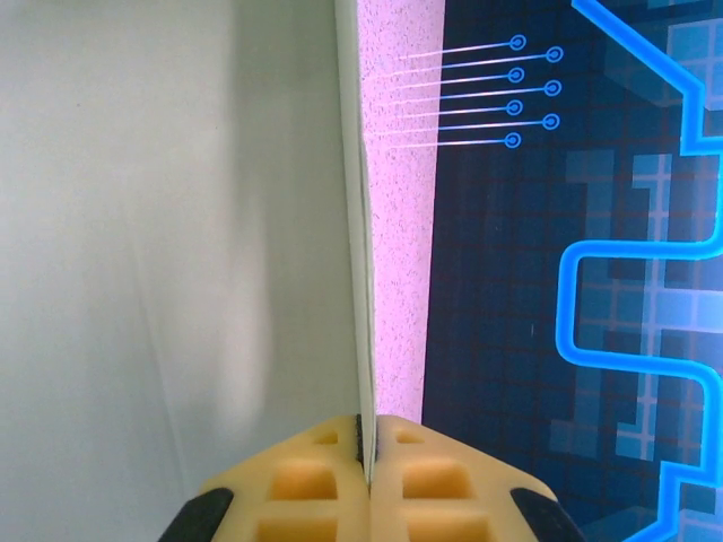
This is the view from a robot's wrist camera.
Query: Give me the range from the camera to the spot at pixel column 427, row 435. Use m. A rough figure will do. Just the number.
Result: 0.08
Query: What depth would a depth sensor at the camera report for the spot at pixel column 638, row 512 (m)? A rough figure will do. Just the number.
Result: 0.45
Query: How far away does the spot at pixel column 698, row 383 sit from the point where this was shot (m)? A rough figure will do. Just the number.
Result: 0.43
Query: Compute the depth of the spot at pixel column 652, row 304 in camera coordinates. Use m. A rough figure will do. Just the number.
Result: 0.44
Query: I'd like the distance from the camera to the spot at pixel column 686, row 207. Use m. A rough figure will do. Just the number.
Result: 0.43
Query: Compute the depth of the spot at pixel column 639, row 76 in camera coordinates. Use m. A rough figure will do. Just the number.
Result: 0.45
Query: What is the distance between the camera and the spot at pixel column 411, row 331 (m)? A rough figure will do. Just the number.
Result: 0.47
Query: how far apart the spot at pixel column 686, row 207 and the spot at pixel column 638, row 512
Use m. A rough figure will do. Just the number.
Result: 0.31
